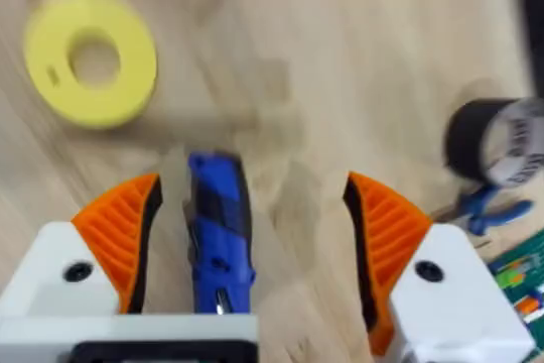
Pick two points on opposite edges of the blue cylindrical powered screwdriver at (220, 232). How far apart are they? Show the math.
True span ≈ 5.2 cm
Endpoints: (190, 235), (251, 230)
Span in the image = sqrt((251 - 190)^2 + (235 - 230)^2) = 61 px
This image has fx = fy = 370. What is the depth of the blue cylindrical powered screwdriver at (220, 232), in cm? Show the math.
Depth = focal length * true span / span in the image = 370 * 5.2 / 61 = 31.5 cm
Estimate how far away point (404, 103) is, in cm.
36.4
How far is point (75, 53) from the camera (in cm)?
27.3
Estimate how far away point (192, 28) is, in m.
0.29
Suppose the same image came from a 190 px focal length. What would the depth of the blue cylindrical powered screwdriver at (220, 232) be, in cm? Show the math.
Depth = focal length * true span / span in the image = 190 * 5.2 / 61 = 16.2 cm
